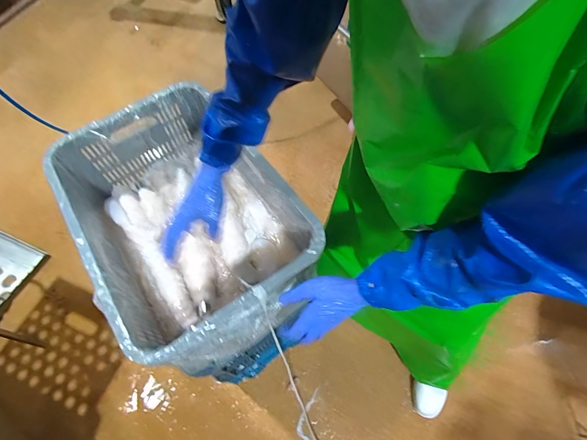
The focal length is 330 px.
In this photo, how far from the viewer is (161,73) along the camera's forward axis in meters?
2.167

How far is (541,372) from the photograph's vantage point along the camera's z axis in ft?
3.717

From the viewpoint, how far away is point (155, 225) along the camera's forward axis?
768mm

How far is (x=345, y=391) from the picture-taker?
3.685 ft

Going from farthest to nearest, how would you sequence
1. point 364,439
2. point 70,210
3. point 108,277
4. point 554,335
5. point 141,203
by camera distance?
point 554,335
point 364,439
point 141,203
point 70,210
point 108,277

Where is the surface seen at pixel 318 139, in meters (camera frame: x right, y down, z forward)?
(0.123, -0.403, 1.672)

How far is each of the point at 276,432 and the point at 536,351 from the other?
3.087ft

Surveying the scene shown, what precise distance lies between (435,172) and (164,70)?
2267 millimetres

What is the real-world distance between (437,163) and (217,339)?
425 millimetres

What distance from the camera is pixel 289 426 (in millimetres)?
1085

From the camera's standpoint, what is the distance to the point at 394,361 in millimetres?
1156

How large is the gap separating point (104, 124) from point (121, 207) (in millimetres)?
194

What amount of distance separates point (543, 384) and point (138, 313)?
1277 millimetres

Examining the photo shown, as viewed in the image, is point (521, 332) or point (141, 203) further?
point (521, 332)

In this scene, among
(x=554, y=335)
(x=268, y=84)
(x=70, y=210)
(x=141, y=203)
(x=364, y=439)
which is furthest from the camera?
(x=554, y=335)

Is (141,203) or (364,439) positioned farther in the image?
(364,439)

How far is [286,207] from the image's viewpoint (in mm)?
650

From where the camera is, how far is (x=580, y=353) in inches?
44.75

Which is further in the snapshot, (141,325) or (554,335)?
(554,335)

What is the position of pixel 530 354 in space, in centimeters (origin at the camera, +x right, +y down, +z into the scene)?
(83.7, 47.5, 118.1)

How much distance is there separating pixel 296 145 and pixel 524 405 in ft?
4.371

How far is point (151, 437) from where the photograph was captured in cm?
109.3

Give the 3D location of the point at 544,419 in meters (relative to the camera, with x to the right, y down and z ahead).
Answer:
(0.791, 0.629, 1.057)
